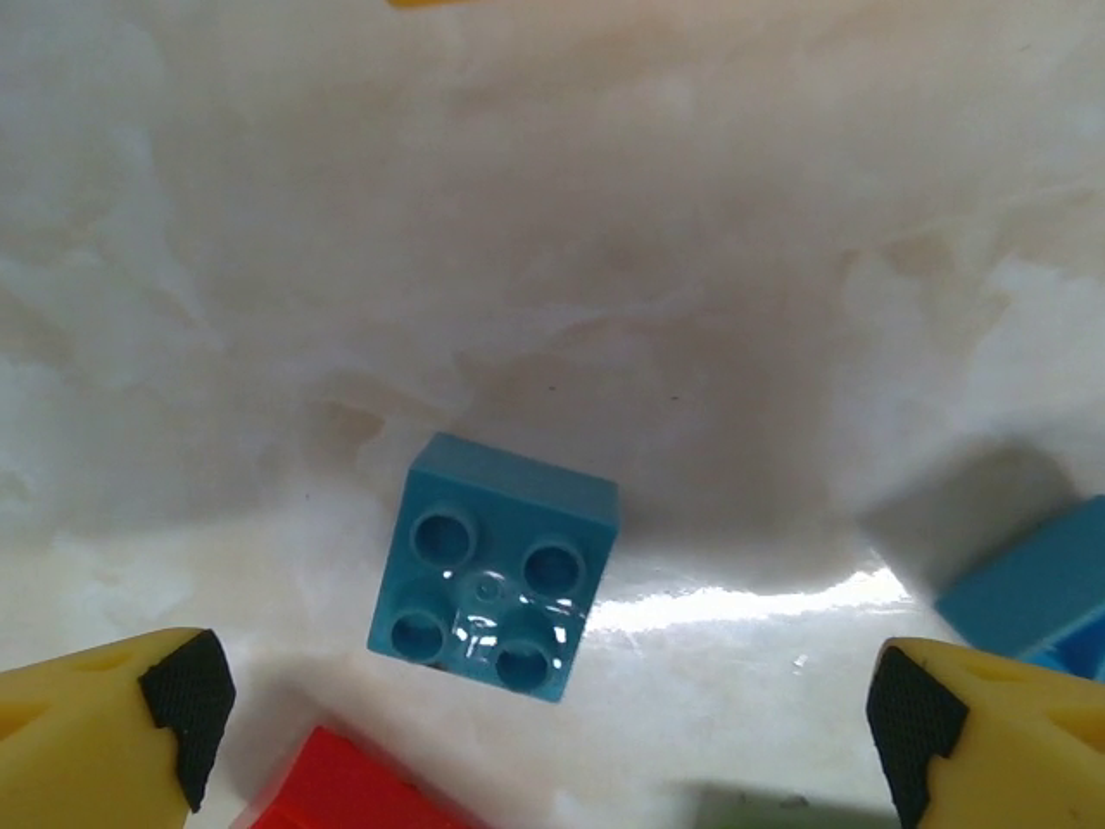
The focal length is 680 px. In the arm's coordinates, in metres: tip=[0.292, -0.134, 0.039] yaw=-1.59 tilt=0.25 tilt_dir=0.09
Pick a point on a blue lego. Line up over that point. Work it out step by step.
Blue lego: pixel (494, 567)
Spot straight below the gripper: (548, 637)
Offset right in the picture ≈ -0.008 m
Offset up in the picture ≈ 0.010 m
Picture right, in the arm's axes = (cos(yaw), sin(yaw)) = (cos(-1.59), sin(-1.59)) = (-0.019, -1.000)
Picture up, in the arm's axes = (-sin(yaw), cos(yaw)) = (1.000, -0.019)
Move = offset right × picture right + offset up × picture up = -0.008 × (-0.019, -1.000) + 0.010 × (1.000, -0.019) = (0.010, 0.008) m
Goal = tip + move = (0.292, -0.134) + (0.010, 0.008) = (0.302, -0.126) m
Length of the move = √(0.010² + 0.008²) = 0.013 m
Lined up before moving (within 0.02 m)? 0.013 < 0.02, so yes
